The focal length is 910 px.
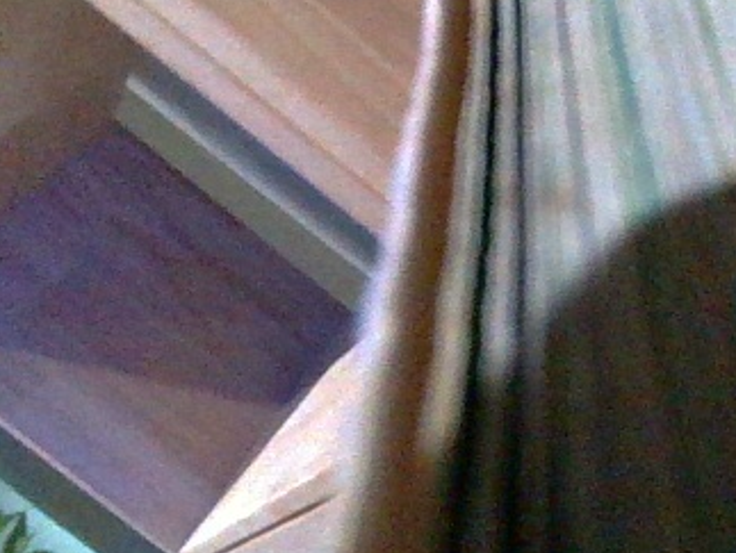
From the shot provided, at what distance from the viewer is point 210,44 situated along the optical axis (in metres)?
0.29

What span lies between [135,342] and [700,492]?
2.748 feet

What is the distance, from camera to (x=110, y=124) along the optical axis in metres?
0.94

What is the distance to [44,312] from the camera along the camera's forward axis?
850mm

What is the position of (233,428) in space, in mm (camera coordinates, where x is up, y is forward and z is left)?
(-142, 876, 124)

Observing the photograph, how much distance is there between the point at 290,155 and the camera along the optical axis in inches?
11.99

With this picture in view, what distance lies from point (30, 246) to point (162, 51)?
0.62m

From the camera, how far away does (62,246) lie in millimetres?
881

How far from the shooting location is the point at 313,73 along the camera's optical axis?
0.955 ft

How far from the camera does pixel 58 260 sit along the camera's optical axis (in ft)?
2.87

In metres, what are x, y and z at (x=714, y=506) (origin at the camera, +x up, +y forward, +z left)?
(-0.018, 0.072, -0.028)

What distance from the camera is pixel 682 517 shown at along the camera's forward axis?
0.238 ft

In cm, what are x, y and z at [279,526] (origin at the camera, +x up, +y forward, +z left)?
(-16.0, 60.3, 5.6)

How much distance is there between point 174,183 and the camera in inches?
37.55
